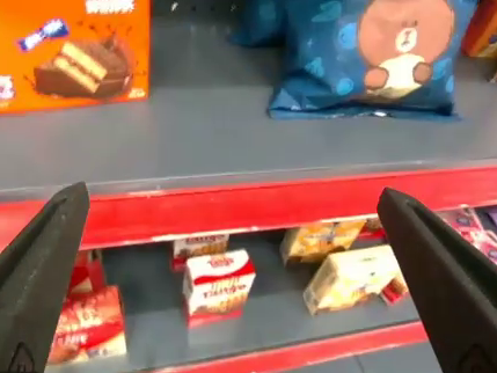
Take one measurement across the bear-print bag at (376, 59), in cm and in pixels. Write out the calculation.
Real span ~ 15.2 cm
Endpoints: (285, 59), (454, 59)
Span in pixels = 454 - 285 = 169 px
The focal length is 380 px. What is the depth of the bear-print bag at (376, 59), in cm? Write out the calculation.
Distance = focal length * real span / span in pixels = 380 * 15.2 / 169 = 34.2 cm
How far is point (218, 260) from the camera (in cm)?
59.0
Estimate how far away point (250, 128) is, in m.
0.352
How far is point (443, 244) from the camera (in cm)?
9.5
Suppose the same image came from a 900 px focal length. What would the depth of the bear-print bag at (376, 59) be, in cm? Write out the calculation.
Distance = focal length * real span / span in pixels = 900 * 15.2 / 169 = 80.9 cm
